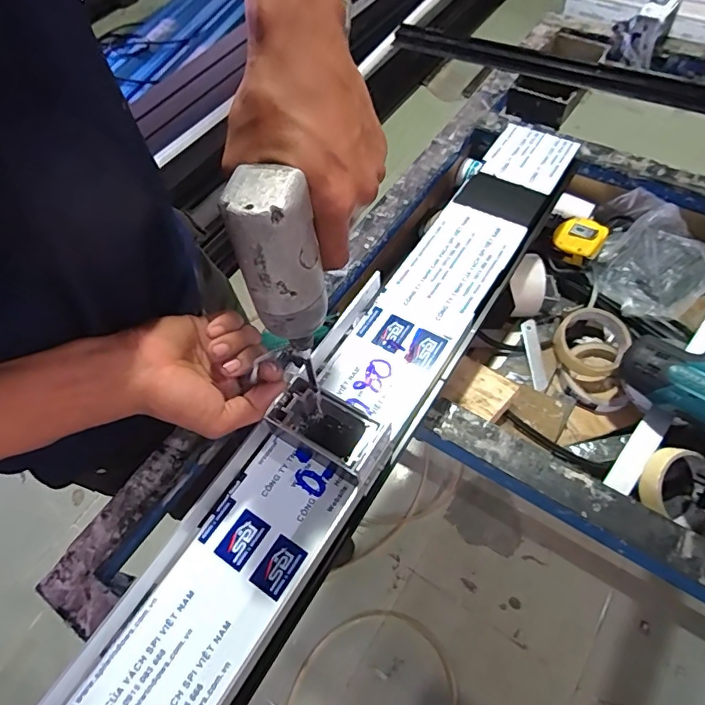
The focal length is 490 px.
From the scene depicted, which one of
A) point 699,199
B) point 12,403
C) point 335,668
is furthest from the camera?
point 335,668

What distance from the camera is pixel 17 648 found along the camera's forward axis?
1.12 metres

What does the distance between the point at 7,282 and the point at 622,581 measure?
4.291 feet

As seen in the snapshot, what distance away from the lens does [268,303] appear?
0.30 meters

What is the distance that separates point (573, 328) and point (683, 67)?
575 millimetres

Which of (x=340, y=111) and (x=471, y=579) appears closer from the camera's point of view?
(x=340, y=111)

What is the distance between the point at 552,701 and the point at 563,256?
923mm

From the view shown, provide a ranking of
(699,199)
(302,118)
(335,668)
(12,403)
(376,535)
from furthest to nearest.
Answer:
1. (376,535)
2. (335,668)
3. (699,199)
4. (12,403)
5. (302,118)

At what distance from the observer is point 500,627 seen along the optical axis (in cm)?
109.4

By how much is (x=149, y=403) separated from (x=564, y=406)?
486mm

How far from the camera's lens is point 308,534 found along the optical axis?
41.9 cm

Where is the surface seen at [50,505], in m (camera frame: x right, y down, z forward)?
(-0.798, 0.405, 1.298)

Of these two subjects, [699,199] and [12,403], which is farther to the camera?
[699,199]

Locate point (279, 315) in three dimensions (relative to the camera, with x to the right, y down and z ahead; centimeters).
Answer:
(-4.6, -2.3, 30.7)

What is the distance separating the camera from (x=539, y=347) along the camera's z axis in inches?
25.45

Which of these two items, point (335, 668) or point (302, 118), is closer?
point (302, 118)

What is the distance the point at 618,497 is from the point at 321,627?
861 millimetres

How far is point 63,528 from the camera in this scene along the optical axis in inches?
50.15

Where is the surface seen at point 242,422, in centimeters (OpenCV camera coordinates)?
(-8.8, 5.6, 39.1)

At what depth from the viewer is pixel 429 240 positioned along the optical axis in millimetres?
586

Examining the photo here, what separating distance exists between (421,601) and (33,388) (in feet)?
3.40

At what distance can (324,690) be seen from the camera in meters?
1.06

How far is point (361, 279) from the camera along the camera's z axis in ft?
2.19
